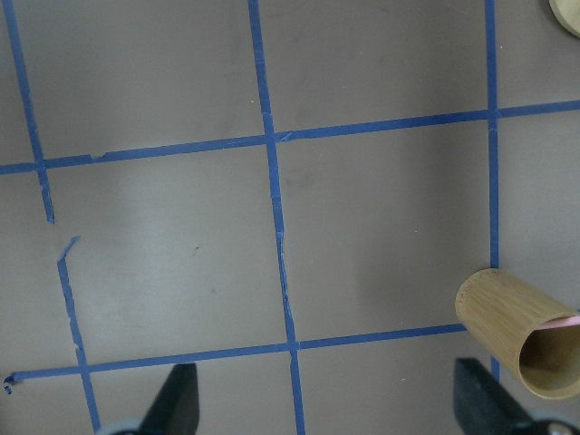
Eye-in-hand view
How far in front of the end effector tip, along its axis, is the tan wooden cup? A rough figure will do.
approx. 239 millimeters

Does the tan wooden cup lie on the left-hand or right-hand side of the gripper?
right

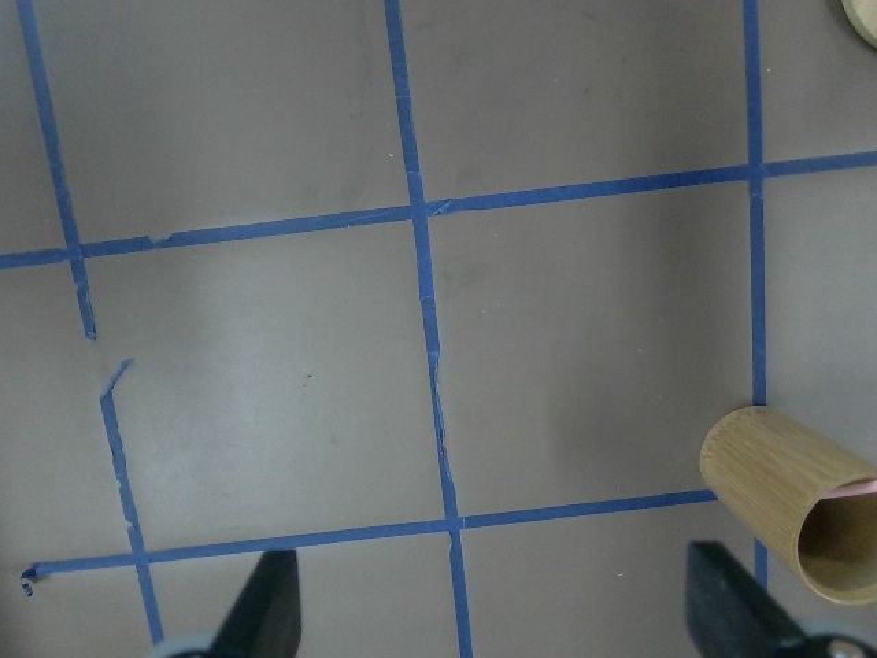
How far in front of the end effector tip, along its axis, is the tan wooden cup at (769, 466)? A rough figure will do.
approx. 237 millimeters

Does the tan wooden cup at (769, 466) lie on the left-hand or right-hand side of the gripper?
right

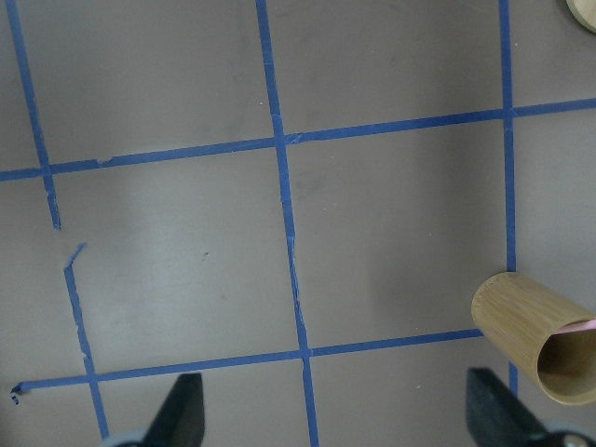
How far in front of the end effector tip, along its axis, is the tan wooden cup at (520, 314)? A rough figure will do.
approx. 235 millimeters

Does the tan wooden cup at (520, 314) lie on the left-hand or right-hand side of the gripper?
right

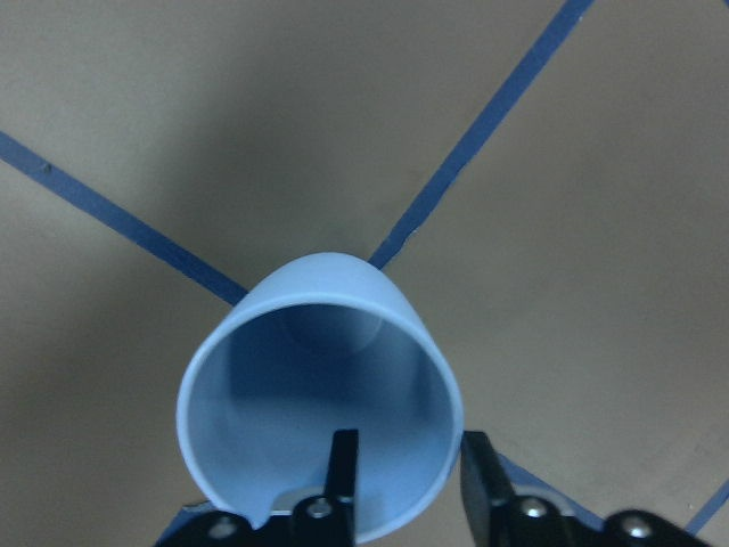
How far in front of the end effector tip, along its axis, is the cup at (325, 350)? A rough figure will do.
approx. 91 millimeters

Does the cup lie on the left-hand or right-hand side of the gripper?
left

